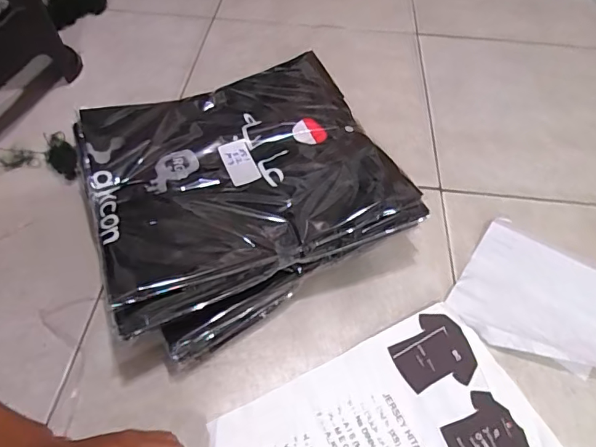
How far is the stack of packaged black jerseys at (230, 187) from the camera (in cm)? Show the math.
Edges: (101, 274), (422, 193)
Physical size ≈ 40.2 cm
Size in the image = √((422 - 101)² + (274 - 193)²) = 331 px
Focal length ≈ 470 px
Depth = focal length × physical size / size in the image = 470 × 40.2 / 331 = 57.1 cm
